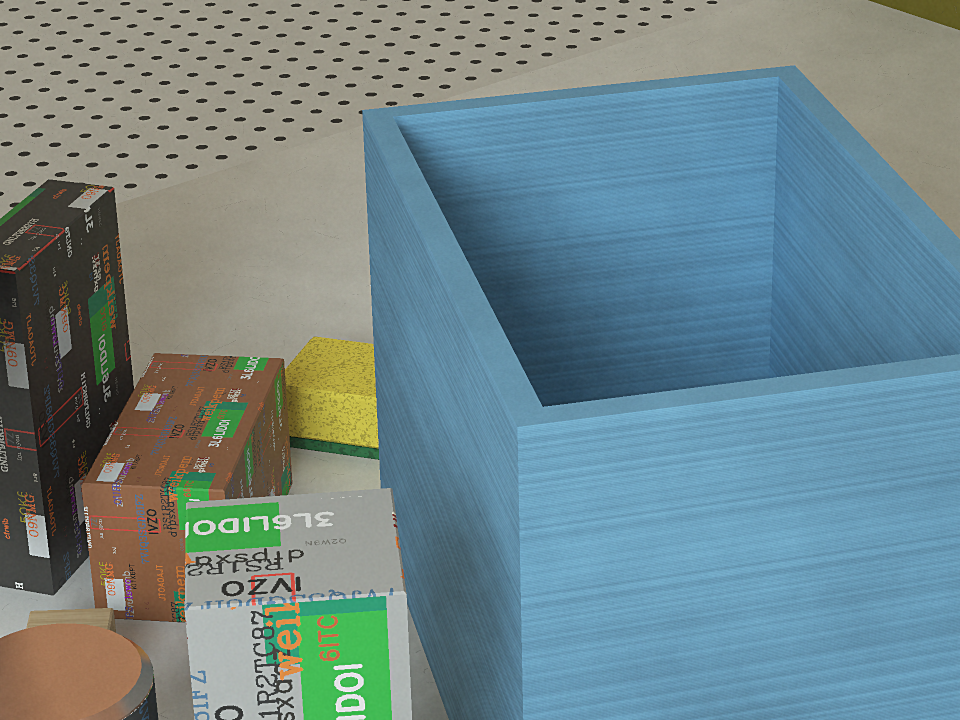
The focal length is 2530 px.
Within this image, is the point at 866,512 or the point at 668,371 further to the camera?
the point at 668,371

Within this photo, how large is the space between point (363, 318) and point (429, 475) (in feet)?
1.26

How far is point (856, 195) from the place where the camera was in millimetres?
1054

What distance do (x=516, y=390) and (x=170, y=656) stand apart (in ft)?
1.04

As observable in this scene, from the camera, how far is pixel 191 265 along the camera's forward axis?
149.5 centimetres

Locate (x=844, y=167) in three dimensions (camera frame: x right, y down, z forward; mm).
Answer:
(154, -81, 1065)

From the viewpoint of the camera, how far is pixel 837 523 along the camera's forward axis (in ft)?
2.95

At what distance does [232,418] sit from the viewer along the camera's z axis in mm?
1175

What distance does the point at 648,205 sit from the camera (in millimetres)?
1152

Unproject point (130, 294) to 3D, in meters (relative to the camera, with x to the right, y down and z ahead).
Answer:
(-0.202, -0.038, 1.461)

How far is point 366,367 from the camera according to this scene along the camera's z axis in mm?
1295

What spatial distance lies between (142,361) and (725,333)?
358 mm

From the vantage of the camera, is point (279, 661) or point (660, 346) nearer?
point (279, 661)

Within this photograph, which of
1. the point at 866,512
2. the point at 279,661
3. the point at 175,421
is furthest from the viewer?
the point at 175,421

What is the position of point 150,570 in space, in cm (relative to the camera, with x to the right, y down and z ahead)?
(-14.9, 9.5, 114.0)

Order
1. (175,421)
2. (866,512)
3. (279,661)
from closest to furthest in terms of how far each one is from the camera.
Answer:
1. (279,661)
2. (866,512)
3. (175,421)

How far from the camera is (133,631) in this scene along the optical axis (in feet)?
3.76

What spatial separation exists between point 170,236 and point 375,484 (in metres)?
0.33

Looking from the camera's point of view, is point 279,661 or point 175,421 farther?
point 175,421

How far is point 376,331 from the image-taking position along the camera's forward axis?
1.15m

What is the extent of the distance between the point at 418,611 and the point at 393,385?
10.2 cm

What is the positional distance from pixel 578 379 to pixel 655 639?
29.6cm

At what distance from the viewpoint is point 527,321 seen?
1165mm
